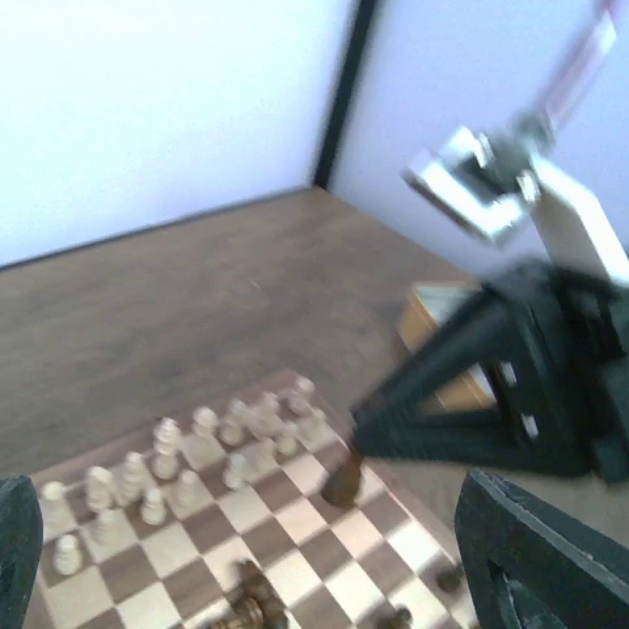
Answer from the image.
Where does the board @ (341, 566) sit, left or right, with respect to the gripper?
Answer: It's right for the board @ (341, 566).
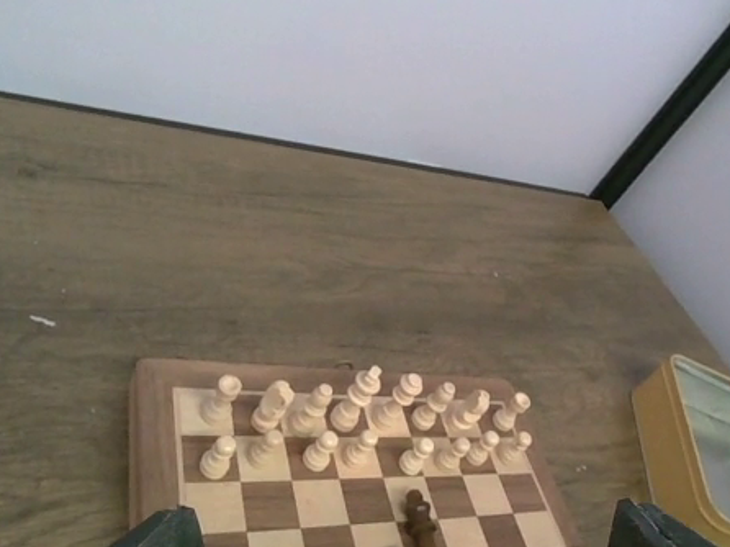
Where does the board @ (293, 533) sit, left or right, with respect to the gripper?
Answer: It's left for the board @ (293, 533).
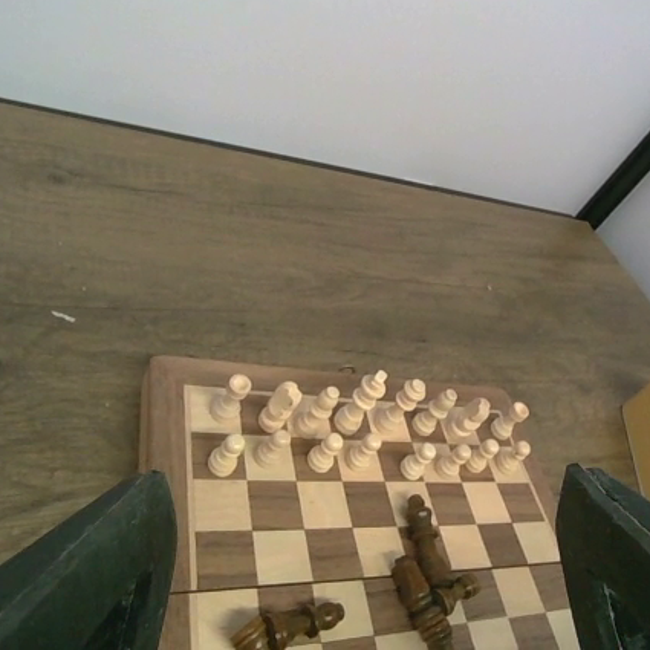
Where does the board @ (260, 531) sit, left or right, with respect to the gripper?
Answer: It's left for the board @ (260, 531).
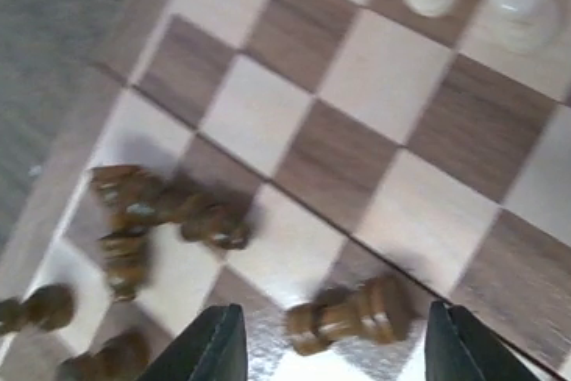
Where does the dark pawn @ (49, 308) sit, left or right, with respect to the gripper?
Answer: It's left for the dark pawn @ (49, 308).
